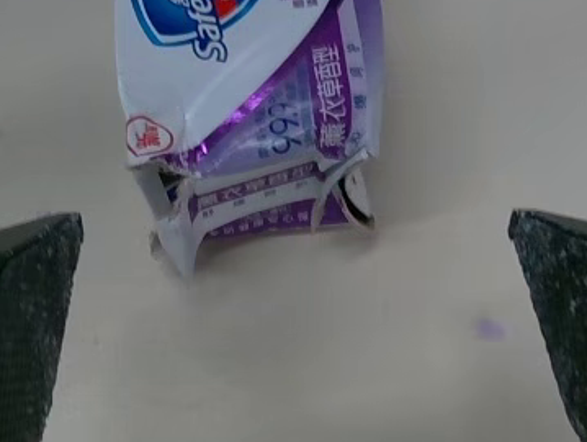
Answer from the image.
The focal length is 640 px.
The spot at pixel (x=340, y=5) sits 134 mm from the camera.
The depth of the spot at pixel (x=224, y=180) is 126 mm.
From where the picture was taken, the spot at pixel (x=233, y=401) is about 138 mm away.
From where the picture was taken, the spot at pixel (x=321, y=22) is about 132 mm away.
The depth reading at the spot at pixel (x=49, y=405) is 88 mm.
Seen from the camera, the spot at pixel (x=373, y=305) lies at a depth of 150 mm.
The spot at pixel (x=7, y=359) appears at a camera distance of 71 mm.
